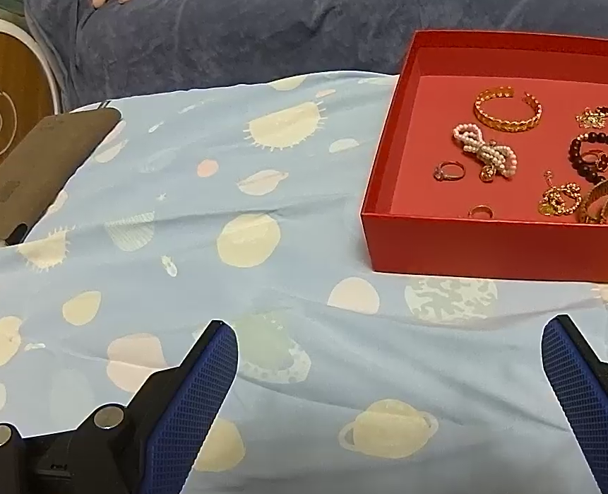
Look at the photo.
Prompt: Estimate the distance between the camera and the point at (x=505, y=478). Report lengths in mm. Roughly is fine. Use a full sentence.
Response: The point at (x=505, y=478) has a depth from the camera of 162 millimeters.

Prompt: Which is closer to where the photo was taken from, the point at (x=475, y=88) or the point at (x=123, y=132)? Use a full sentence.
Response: Between the point at (x=475, y=88) and the point at (x=123, y=132), the one more in the foreground is the point at (x=475, y=88).

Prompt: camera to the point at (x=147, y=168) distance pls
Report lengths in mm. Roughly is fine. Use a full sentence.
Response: The range from the camera to the point at (x=147, y=168) is 381 millimeters.

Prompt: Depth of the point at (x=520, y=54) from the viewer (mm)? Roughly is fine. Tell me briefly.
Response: The camera depth at the point at (x=520, y=54) is 336 millimeters.

